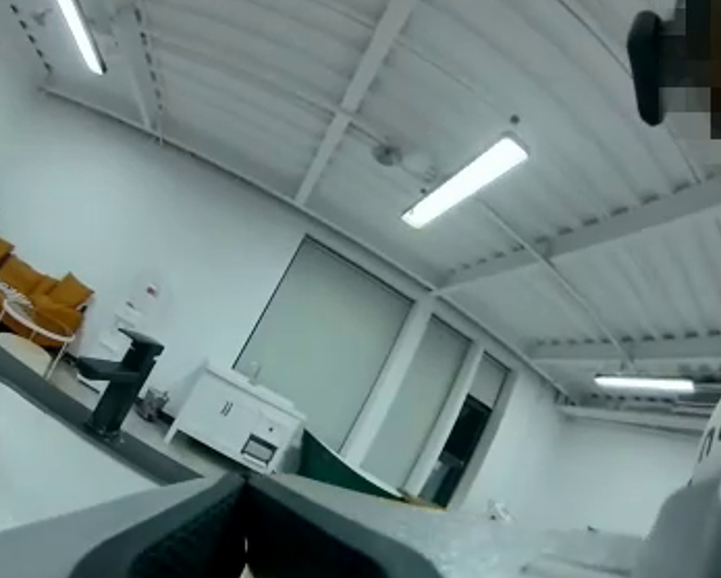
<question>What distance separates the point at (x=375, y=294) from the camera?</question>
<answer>3857 millimeters</answer>
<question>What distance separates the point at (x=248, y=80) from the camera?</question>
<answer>2232 millimeters</answer>
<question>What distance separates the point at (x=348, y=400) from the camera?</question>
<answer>3489 millimeters</answer>
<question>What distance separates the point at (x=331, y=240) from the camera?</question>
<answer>3699 millimeters</answer>
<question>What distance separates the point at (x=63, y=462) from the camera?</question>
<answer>261 millimeters</answer>
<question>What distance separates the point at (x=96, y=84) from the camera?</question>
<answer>2530 millimeters</answer>
